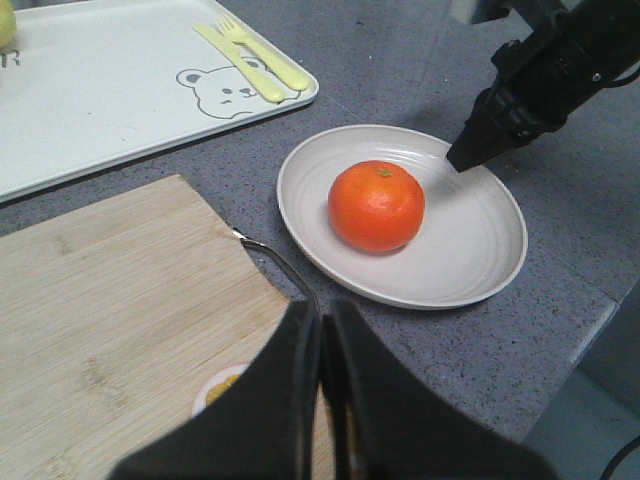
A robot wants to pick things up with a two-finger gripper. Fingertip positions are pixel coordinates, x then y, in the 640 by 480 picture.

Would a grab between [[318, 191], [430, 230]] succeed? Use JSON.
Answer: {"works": true}

